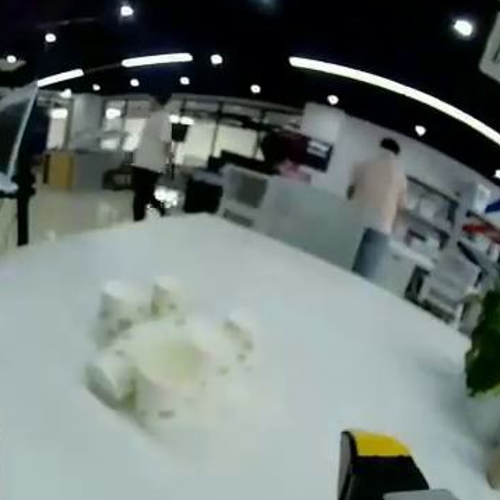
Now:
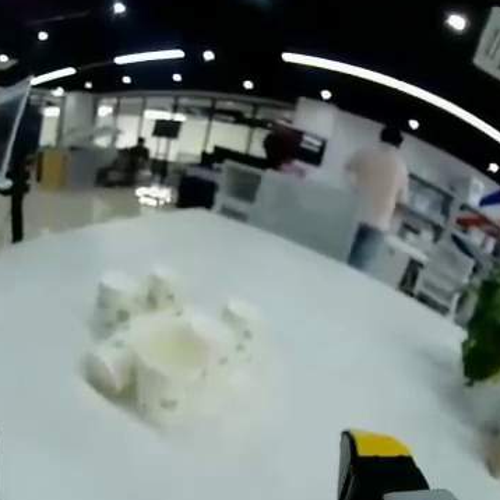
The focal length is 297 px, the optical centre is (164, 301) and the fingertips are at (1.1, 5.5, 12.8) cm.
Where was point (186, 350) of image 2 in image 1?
[187, 360]
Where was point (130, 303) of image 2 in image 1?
[132, 312]
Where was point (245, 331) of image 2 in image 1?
[246, 342]
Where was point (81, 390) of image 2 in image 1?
[82, 396]
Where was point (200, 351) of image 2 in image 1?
[201, 361]
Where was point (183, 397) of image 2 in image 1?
[183, 406]
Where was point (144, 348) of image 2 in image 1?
[145, 358]
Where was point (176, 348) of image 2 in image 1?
[177, 358]
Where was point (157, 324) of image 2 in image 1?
[158, 334]
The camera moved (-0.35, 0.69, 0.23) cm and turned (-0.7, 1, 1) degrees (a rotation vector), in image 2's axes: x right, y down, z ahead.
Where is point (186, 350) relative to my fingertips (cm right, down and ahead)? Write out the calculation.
Match in image 1: (187, 360)
Lens distortion: small
Corrected for the turn = (187, 360) rotated by (0.7, -1, -1) degrees = (183, 356)
Disparity in y = 356 - 350 = 6 px, too small to triangulate
Depth by eye ≈ 27.6 cm
Right of the camera = (x - centre x) × depth / focal length = (186 - 164) × 27.6 / 297 = 2.0 cm
Down from the camera = (y - centre y) × depth / focal length = (350 - 301) × 27.6 / 297 = 4.6 cm
Offset = (right, down, depth) - fingertips = (2.0, 4.6, 27.6) - (1.1, 5.5, 12.8) = (0.9, -0.9, 14.8) cm
Between the fingers? no
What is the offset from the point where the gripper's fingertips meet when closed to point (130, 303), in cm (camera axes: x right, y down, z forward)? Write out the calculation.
Match in image 1: (132, 312)
Lens distortion: small
Corrected for the turn = (132, 312) rotated by (0.7, -1, -1) degrees = (127, 309)
Disparity in y = 309 - 303 = 6 px, too small to triangulate
Depth by eye ≈ 36.9 cm
Right of the camera = (x - centre x) × depth / focal length = (130 - 164) × 36.9 / 297 = -4.2 cm
Down from the camera = (y - centre y) × depth / focal length = (303 - 301) × 36.9 / 297 = 0.2 cm
Offset = (right, down, depth) - fingertips = (-4.2, 0.2, 36.9) - (1.1, 5.5, 12.8) = (-5.3, -5.3, 24.1) cm
Between the fingers? no
